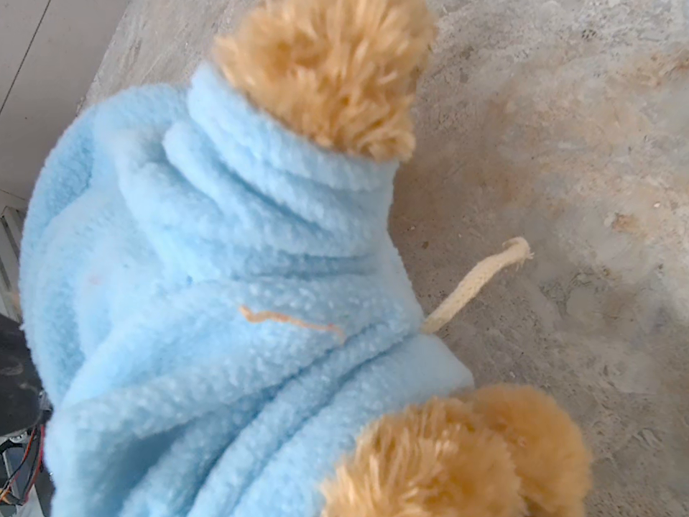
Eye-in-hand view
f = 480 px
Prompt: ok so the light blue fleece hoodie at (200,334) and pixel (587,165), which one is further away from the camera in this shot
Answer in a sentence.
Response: Comparing how far the light blue fleece hoodie at (200,334) and pixel (587,165) are from the camera, the farther is pixel (587,165).

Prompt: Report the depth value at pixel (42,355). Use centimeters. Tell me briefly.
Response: In camera coordinates, pixel (42,355) has a depth of 12.3 centimeters.

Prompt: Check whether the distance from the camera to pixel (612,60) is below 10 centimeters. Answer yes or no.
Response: no

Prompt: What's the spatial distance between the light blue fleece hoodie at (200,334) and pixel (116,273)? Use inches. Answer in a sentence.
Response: The distance of the light blue fleece hoodie at (200,334) from pixel (116,273) is about 0.9 inches.

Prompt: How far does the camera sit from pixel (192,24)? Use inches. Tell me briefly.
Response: Pixel (192,24) sits 18.5 inches from the camera.

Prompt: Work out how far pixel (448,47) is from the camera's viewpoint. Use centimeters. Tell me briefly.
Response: The camera is separated from pixel (448,47) by 26.4 centimeters.

